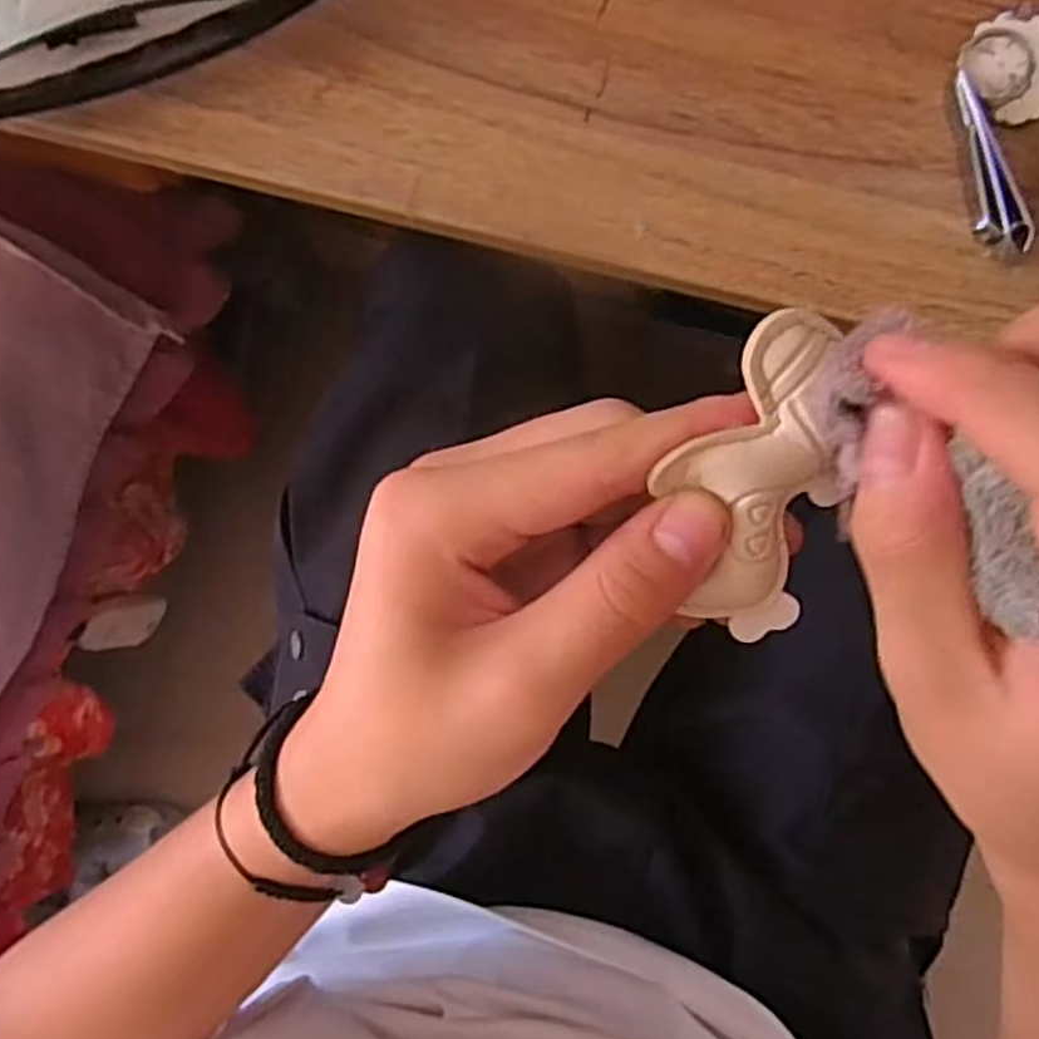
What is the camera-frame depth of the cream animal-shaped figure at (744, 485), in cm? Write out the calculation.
Opposite edges: (790, 309), (700, 624)
Physical size across the view ~ 7.1 cm
Apparent size = sqrt((790 - 700)**2 + (624 - 309)**2) = 328 px
Focal length ~ 910 px
Depth = focal length * physical size / apparent size = 910 * 7.1 / 328 = 19.7 cm
